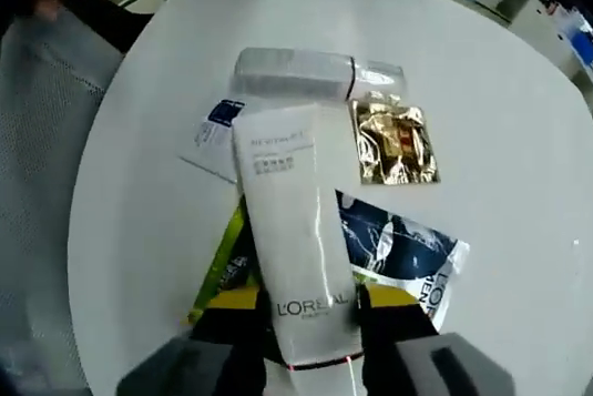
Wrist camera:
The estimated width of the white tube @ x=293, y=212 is 4 centimeters.
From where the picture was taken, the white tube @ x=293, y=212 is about 12 centimeters away.
